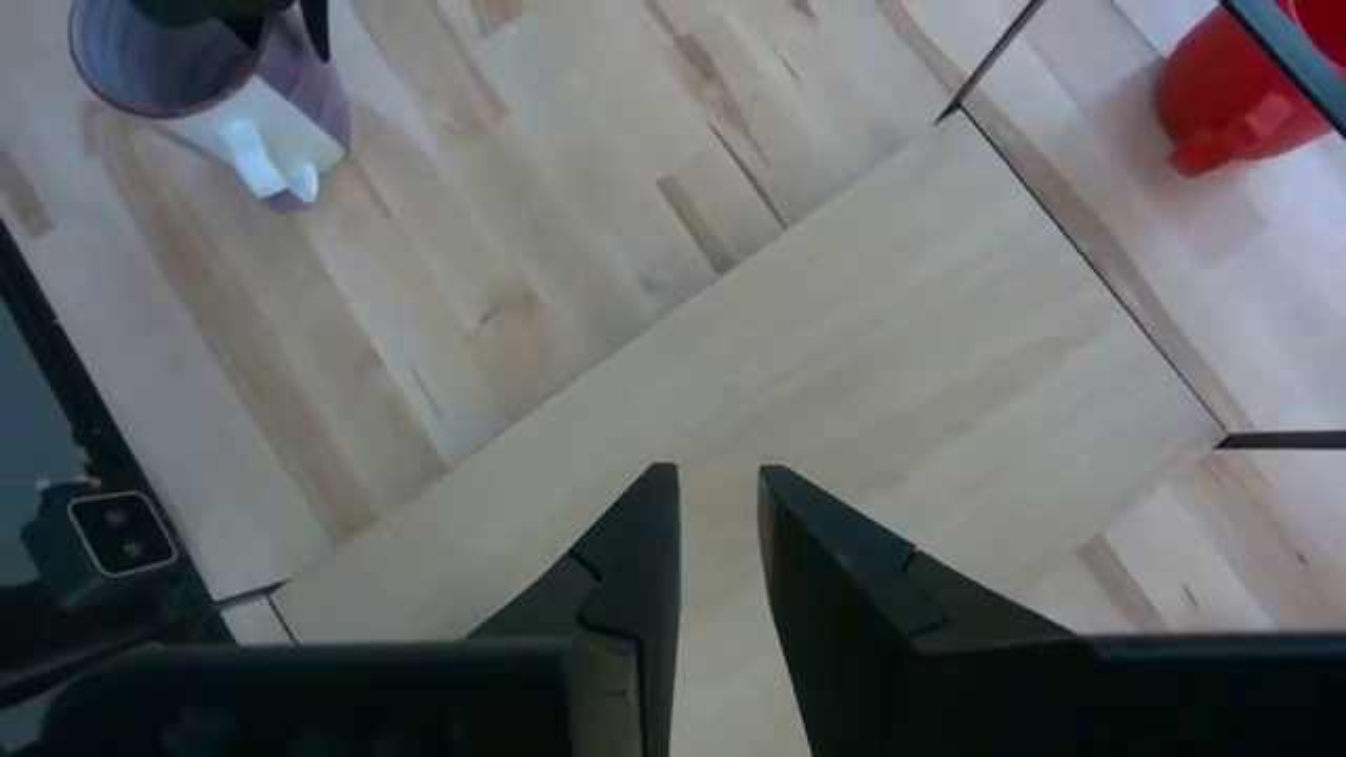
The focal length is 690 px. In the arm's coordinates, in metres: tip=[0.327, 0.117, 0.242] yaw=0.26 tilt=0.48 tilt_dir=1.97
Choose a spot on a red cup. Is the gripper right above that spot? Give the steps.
Red cup: pixel (1235, 112)
Where the gripper would land: (726, 468)
Error right in the image ~ 0.236 m
Error up in the image ~ 0.163 m
Image right, in the arm's axes = (cos(yaw), sin(yaw)) = (cos(0.26), sin(0.26)) = (0.966, 0.257)
Image up, in the arm's axes = (-sin(yaw), cos(yaw)) = (-0.257, 0.966)
Move = error right * image right + error up * image up = 0.236 * (0.966, 0.257) + 0.163 * (-0.257, 0.966) = (0.186, 0.218) m
New position = tip + move = (0.327, 0.117) + (0.186, 0.218) = (0.513, 0.335) m
Length of the move = sqrt(0.186**2 + 0.218**2) = 0.287 m
Lined up (within 0.02 m)? 0.287 >= 0.02, so no
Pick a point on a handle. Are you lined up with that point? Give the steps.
Handle: pixel (1208, 148)
Where the gripper would land: (726, 468)
Error right in the image ~ 0.232 m
Error up in the image ~ 0.152 m
Image right, in the arm's axes = (cos(yaw), sin(yaw)) = (cos(0.26), sin(0.26)) = (0.966, 0.257)
Image up, in the arm's axes = (-sin(yaw), cos(yaw)) = (-0.257, 0.966)
Move = error right * image right + error up * image up = 0.232 * (0.966, 0.257) + 0.152 * (-0.257, 0.966) = (0.185, 0.206) m
New position = tip + move = (0.327, 0.117) + (0.185, 0.206) = (0.512, 0.323) m
Length of the move = sqrt(0.185**2 + 0.206**2) = 0.277 m
Lined up (within 0.02 m)? 0.277 >= 0.02, so no
